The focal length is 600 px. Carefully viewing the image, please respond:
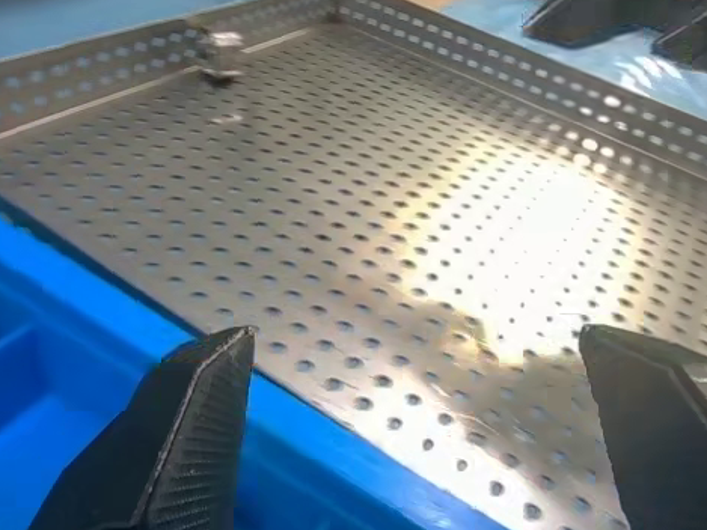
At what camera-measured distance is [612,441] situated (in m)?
0.09

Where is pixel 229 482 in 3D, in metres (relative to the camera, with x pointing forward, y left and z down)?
(0.086, 0.018, 0.033)

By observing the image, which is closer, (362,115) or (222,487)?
(222,487)

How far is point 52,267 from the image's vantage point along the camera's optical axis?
6.89 inches

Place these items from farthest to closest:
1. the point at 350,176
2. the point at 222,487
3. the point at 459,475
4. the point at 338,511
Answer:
the point at 350,176 > the point at 459,475 > the point at 338,511 > the point at 222,487

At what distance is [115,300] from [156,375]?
10.1 cm

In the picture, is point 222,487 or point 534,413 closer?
point 222,487

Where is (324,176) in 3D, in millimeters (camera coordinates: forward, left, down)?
(352, 17, -52)

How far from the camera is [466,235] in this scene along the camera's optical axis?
1.094ft

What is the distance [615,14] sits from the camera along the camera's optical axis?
0.914 ft

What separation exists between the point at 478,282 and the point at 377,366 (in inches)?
3.34

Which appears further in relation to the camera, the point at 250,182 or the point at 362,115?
the point at 362,115

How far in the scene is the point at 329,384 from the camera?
238 mm

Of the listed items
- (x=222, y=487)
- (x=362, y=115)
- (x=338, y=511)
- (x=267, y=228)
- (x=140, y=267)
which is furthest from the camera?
(x=362, y=115)

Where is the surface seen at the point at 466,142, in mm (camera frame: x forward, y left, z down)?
(420, -80, -87)

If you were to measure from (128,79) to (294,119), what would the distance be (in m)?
0.11

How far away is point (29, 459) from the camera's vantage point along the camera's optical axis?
0.18 meters

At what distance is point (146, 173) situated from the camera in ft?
1.07

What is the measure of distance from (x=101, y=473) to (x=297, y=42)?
48.6 centimetres

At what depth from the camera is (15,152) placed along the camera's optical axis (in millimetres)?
320

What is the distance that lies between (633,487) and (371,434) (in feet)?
0.48

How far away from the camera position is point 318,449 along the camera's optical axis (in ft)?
0.47

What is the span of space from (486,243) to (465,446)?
0.14m
